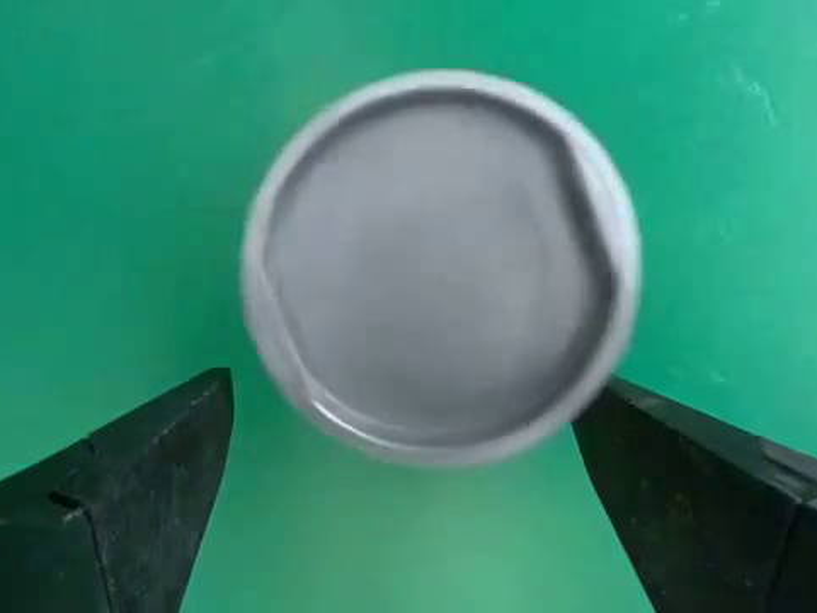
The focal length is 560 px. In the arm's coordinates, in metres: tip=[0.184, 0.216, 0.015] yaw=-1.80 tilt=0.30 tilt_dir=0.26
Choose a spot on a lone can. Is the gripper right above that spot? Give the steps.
Lone can: pixel (441, 264)
Going straight down, the gripper lands at: (415, 396)
Offset right in the picture: about 0.004 m
Offset up in the picture: about 0.027 m
Picture right, in the arm's axes = (cos(yaw), sin(yaw)) = (cos(-1.80), sin(-1.80)) = (-0.227, -0.974)
Picture up, in the arm's axes = (-sin(yaw), cos(yaw)) = (0.974, -0.227)
Move = offset right * picture right + offset up * picture up = 0.004 * (-0.227, -0.974) + 0.027 * (0.974, -0.227) = (0.025, -0.010) m
Target = tip + move = (0.184, 0.216) + (0.025, -0.010) = (0.209, 0.206) m
Length of the move = sqrt(0.025^2 + (-0.010)^2) = 0.027 m
Lined up (within 0.02 m)? 0.027 >= 0.02, so no
